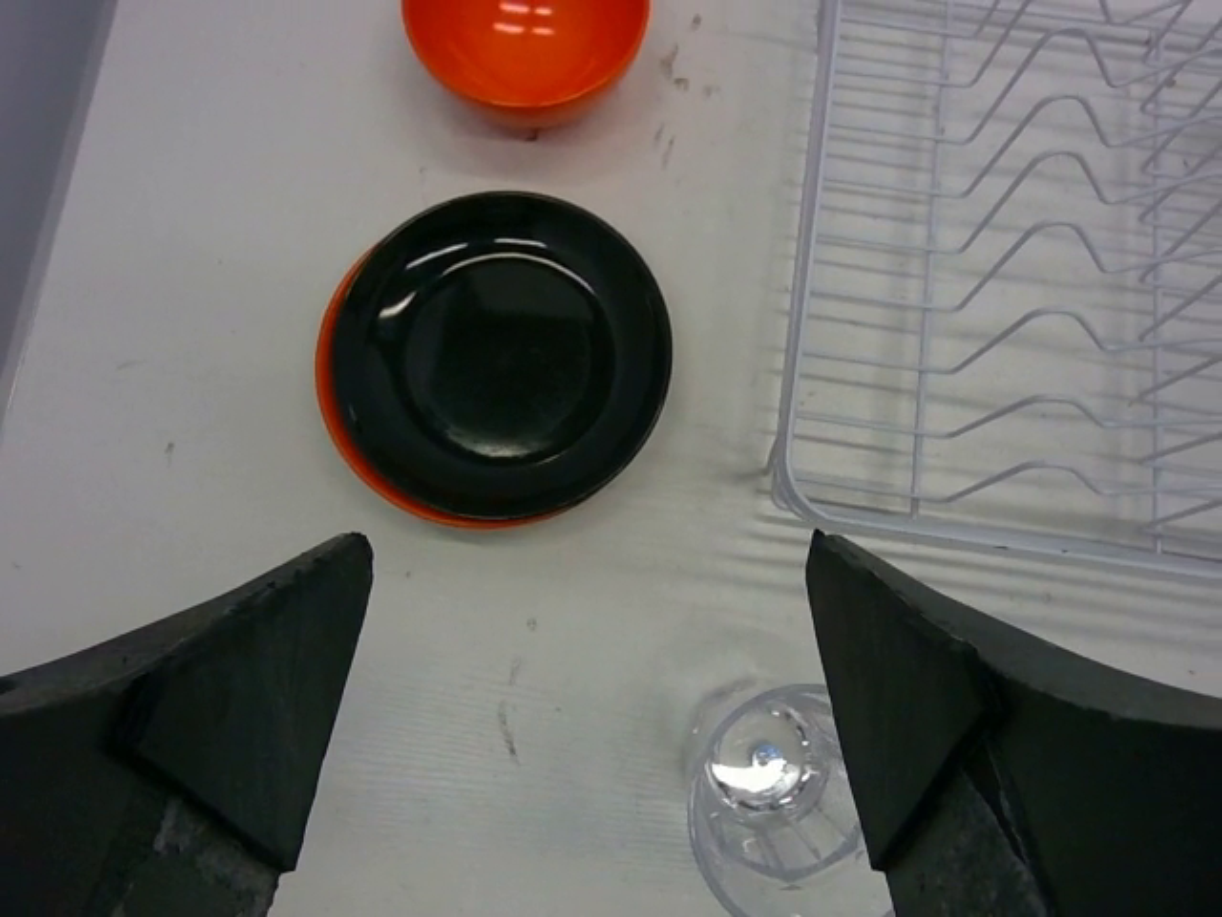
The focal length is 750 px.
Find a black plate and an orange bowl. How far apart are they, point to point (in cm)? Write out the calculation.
Black plate: pixel (499, 358), depth ≈ 34.0 cm
Orange bowl: pixel (531, 62), depth ≈ 36.9 cm
Gap in the image plane ≈ 15.3 cm
Depth gap = 36.9 − 34.0 = 2.9 cm
Distance = √(gap in the image plane² + depth gap²) = √(15.3² + 2.9²) = 15.6 cm
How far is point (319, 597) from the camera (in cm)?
12.6
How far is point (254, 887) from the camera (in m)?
0.102
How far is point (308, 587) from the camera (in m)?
0.122
